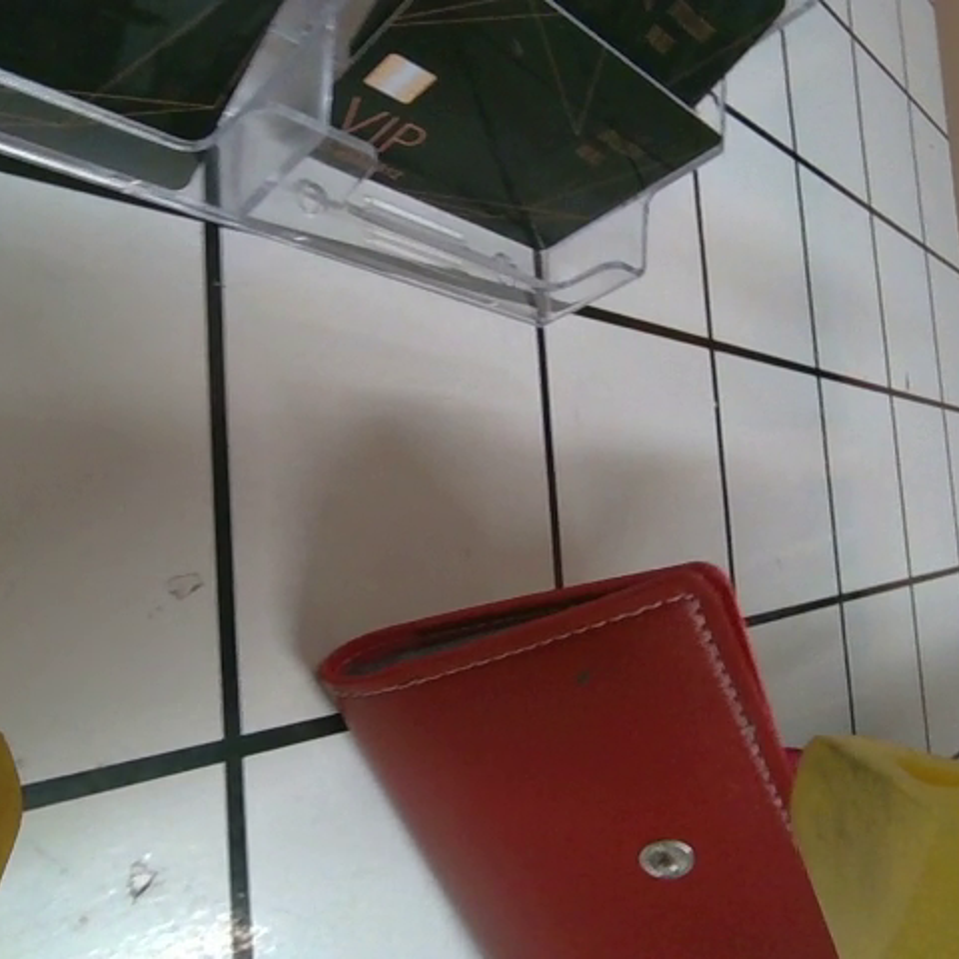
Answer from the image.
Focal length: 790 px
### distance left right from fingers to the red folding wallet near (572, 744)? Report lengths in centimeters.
right 3 centimeters

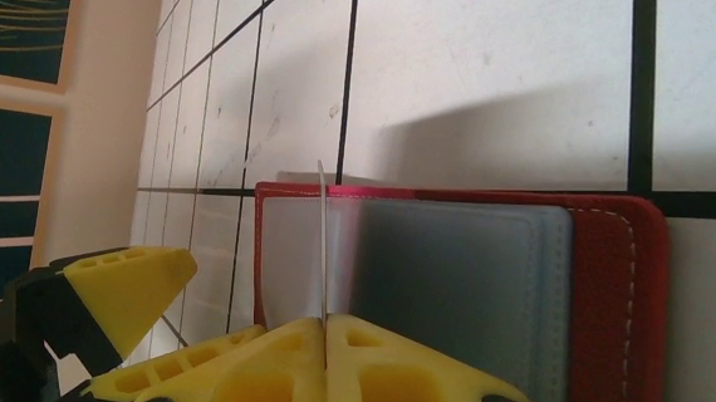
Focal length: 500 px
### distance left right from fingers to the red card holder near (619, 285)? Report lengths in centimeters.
right 5 centimeters

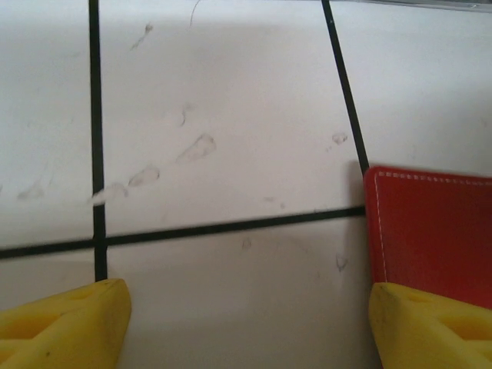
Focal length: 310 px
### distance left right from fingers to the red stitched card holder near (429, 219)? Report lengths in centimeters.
right 7 centimeters

